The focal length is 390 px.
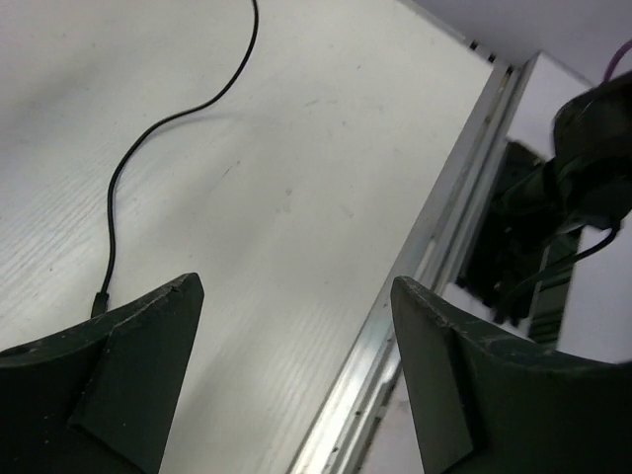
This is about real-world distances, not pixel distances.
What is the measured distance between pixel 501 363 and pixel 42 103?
1.150 feet

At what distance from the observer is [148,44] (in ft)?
1.131

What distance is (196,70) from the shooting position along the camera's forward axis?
0.348 m

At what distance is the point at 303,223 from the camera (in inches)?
12.43

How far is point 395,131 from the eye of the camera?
390 millimetres

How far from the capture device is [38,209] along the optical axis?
26.0cm

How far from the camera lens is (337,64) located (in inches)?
15.96

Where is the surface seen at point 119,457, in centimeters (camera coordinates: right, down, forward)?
(-4.4, 5.1, 9.0)

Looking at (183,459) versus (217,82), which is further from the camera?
(217,82)

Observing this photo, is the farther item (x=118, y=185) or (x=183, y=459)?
(x=118, y=185)

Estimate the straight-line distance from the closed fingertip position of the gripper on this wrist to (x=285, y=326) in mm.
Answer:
136

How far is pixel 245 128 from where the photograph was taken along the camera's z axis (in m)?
0.337

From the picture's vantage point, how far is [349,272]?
310 mm

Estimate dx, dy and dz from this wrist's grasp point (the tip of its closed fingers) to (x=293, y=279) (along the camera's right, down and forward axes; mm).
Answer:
(-6, 13, 144)

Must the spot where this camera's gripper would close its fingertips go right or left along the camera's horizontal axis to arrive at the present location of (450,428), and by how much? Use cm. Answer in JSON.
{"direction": "right", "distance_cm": 3.8}

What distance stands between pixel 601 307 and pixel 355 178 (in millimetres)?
277

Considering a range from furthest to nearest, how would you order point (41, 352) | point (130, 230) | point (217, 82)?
point (217, 82)
point (130, 230)
point (41, 352)

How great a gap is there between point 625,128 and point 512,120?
22.5 centimetres

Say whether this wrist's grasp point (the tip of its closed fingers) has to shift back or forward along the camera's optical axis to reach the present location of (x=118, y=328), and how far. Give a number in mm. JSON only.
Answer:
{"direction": "back", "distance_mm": 58}

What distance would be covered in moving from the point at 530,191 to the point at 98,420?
14.09 inches

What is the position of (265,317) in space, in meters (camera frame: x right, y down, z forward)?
(-0.031, 0.054, 0.275)

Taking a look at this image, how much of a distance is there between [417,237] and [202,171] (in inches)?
7.55

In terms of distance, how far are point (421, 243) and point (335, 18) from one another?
28.0cm

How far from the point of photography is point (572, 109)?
0.896ft

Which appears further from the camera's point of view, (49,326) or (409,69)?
(409,69)

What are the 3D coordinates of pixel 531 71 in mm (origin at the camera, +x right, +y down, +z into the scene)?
(297, -225, 509)

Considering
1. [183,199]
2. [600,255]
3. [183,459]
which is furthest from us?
[600,255]
